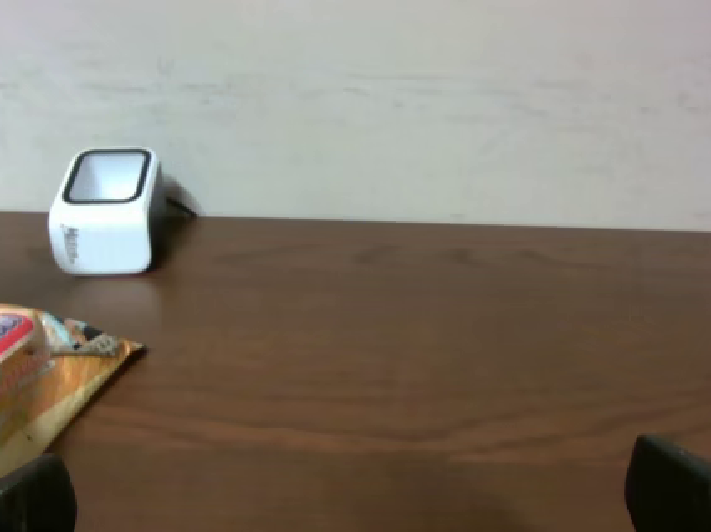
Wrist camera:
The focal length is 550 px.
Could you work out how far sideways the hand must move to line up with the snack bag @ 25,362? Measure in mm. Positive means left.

180

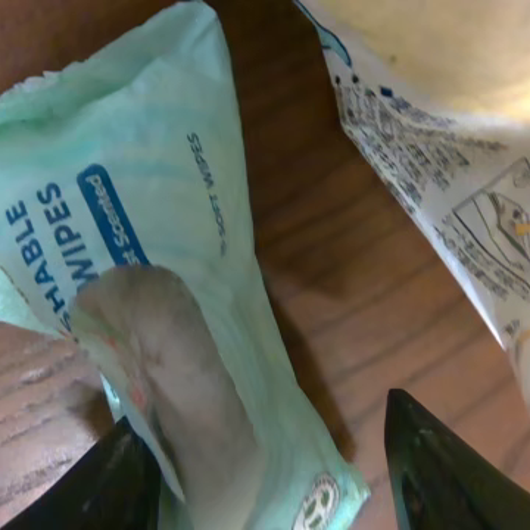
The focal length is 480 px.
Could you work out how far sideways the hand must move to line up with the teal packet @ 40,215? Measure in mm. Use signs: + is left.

38

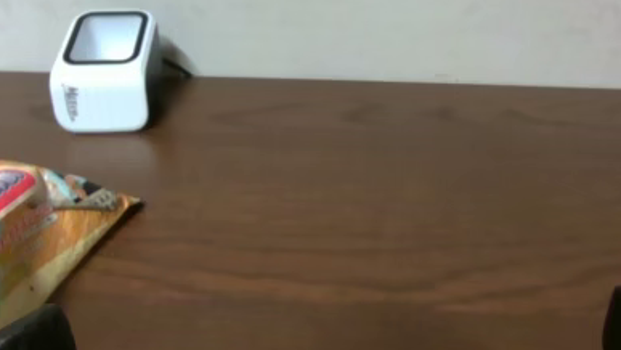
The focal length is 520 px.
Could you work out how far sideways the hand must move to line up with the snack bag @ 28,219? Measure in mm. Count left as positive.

180

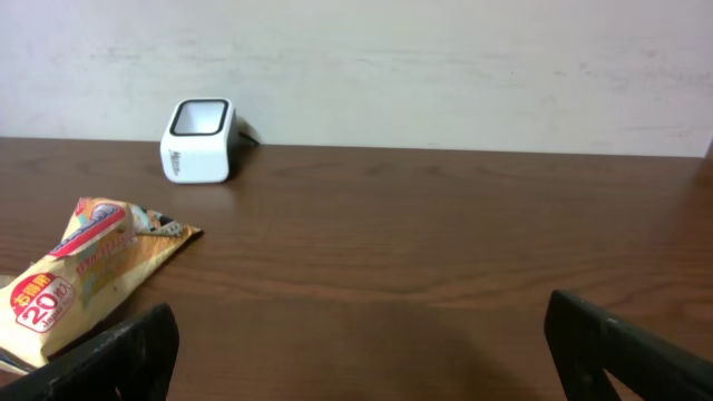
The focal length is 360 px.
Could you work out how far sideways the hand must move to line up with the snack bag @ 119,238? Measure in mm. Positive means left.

200

